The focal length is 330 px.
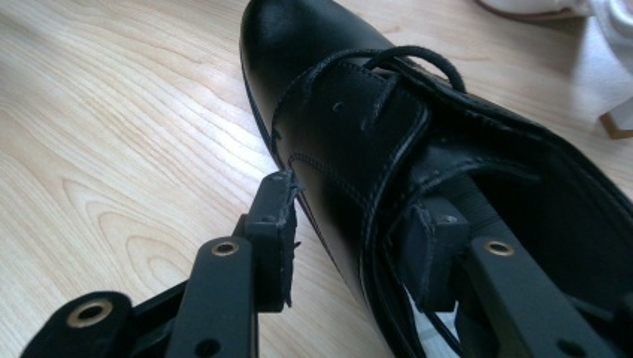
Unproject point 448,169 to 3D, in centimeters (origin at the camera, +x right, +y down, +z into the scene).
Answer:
(3.3, -0.2, 8.1)

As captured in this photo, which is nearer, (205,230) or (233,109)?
(205,230)

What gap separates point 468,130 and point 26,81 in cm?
35.5

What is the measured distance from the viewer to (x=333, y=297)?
16.9 cm

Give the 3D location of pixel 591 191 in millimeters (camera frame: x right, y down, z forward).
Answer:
(69, 3, 81)

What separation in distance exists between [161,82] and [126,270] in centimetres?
14.2

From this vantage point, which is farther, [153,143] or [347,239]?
[153,143]

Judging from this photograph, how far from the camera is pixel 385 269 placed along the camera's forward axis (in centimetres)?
8.8

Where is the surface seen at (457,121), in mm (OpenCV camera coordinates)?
(39, -16, 88)

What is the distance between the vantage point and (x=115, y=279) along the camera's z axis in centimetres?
19.2

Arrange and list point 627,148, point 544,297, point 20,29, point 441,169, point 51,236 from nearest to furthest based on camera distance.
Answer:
point 544,297
point 441,169
point 627,148
point 51,236
point 20,29

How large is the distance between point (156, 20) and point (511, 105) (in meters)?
0.290

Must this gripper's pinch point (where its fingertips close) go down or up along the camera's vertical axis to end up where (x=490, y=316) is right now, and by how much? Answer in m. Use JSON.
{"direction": "down", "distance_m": 0.018}

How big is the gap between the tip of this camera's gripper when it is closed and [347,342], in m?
0.088

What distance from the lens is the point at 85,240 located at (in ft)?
0.674

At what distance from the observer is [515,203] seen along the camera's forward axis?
3.75 inches

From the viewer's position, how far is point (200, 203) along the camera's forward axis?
0.203 metres

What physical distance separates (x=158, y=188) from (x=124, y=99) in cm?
9.1

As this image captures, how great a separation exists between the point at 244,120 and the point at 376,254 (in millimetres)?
164

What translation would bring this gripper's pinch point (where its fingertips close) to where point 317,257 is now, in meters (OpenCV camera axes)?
(-0.008, 0.037, 0.066)

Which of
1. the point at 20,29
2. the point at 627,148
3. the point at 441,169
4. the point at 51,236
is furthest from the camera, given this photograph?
the point at 20,29

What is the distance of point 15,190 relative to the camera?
231mm

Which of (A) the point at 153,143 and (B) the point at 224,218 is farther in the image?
(A) the point at 153,143

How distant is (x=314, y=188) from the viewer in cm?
10.1

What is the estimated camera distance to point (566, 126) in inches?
7.33

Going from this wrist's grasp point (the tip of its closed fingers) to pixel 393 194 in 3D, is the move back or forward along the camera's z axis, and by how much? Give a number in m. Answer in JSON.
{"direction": "back", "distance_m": 0.029}
